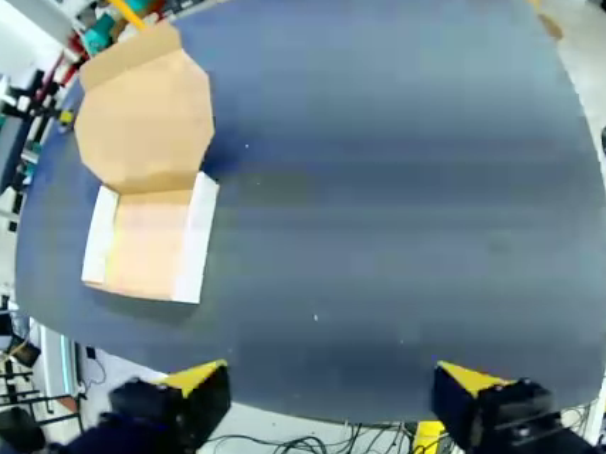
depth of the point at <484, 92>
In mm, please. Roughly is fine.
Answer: Roughly 294 mm.
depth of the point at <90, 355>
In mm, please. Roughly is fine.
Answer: Roughly 1293 mm.
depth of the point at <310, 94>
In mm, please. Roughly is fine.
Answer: Roughly 355 mm.
